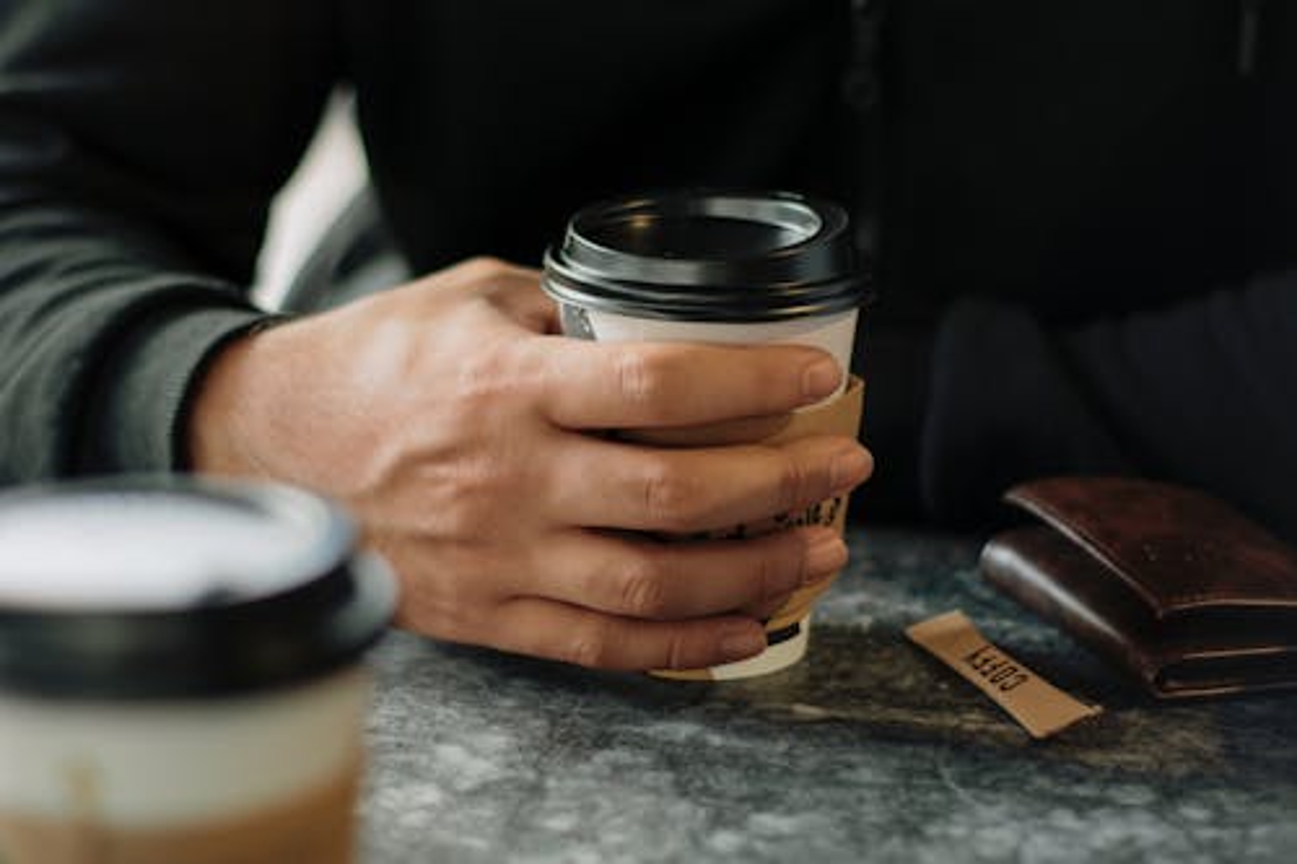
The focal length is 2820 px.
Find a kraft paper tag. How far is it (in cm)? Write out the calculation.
Pixel: (999, 675)
Endpoints: (916, 624), (1075, 722)
Span in the image = √((1075 - 916)² + (722 - 624)²) = 187 px
Physical span ≈ 4.7 cm
Distance = focal length · physical span / span in the image = 2820 · 4.7 / 187 = 70.9 cm
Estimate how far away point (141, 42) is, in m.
0.886
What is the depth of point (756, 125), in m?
0.945
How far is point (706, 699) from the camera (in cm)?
70.2
